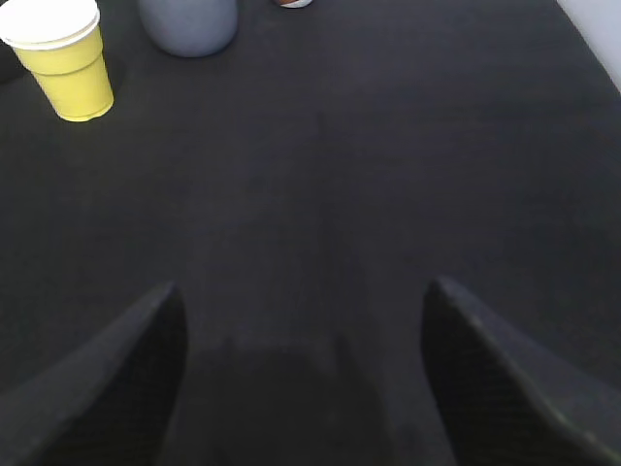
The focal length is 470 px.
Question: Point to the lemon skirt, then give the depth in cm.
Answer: This photo doesn't show any lemon skirt.

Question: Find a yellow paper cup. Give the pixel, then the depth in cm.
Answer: column 63, row 58, 33.5 centimetres

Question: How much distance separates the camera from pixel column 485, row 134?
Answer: 37.3 centimetres

